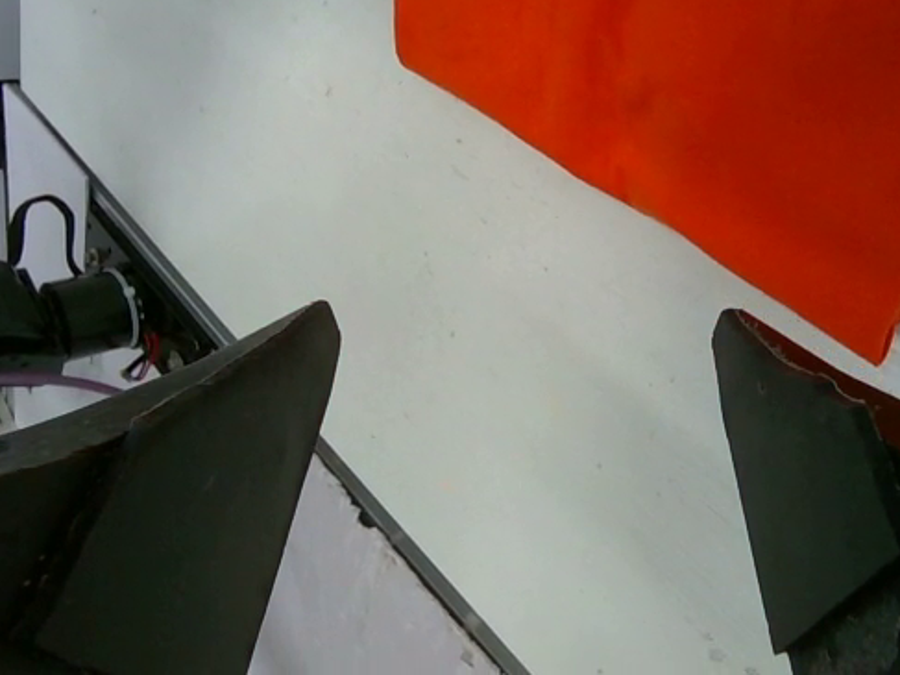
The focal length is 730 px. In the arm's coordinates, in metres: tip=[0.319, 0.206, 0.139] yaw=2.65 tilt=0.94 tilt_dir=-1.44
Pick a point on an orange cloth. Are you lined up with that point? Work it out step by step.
Orange cloth: at (806, 19)
Going straight down, the gripper lands at: (737, 254)
Offset right in the image ≈ 0.018 m
Offset up in the image ≈ 0.071 m
Image right, in the arm's axes = (cos(yaw), sin(yaw)) = (cos(2.65), sin(2.65)) = (-0.882, 0.472)
Image up, in the arm's axes = (-sin(yaw), cos(yaw)) = (-0.472, -0.882)
Move = offset right × image right + offset up × image up = 0.018 × (-0.882, 0.472) + 0.071 × (-0.472, -0.882) = (-0.049, -0.054) m
Goal = tip + move = (0.319, 0.206) + (-0.049, -0.054) = (0.270, 0.152) m
Distance to move = √((-0.049)² + (-0.054)²) = 0.073 m
Lined up (within 0.02 m)? 0.073 ≥ 0.02, so no
